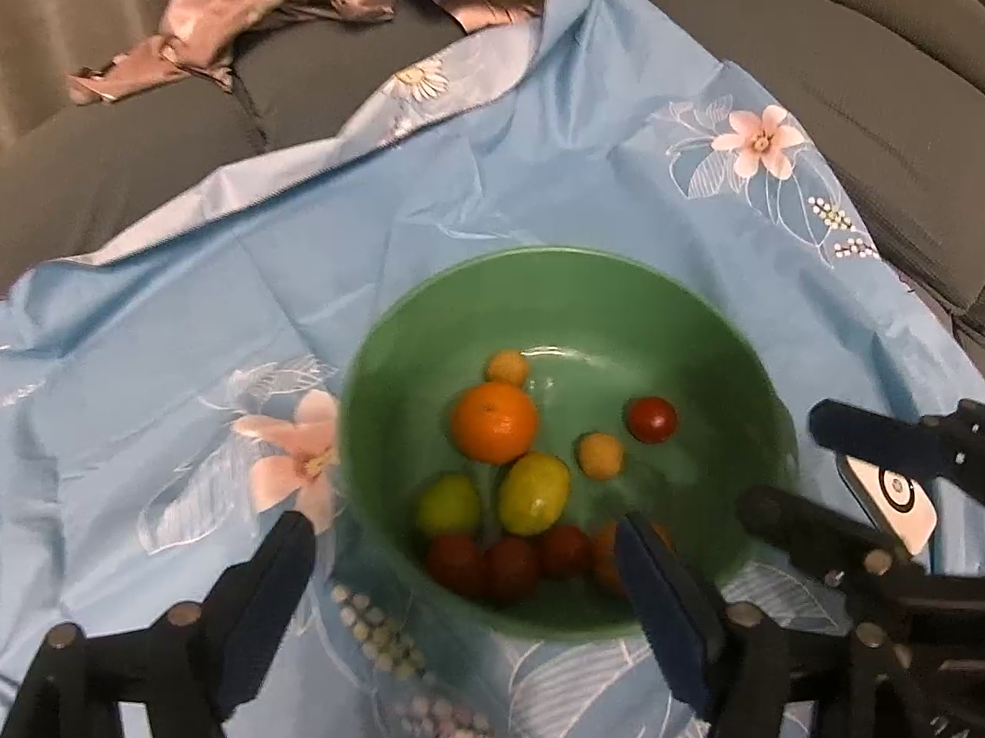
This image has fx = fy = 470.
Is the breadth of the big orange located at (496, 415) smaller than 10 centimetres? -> yes
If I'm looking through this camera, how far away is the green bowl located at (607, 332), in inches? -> about 11.1 inches
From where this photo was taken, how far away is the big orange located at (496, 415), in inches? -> about 9.6 inches
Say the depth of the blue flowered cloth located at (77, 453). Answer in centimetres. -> about 27.6 centimetres
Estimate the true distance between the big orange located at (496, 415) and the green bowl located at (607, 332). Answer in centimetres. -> about 9.5 centimetres
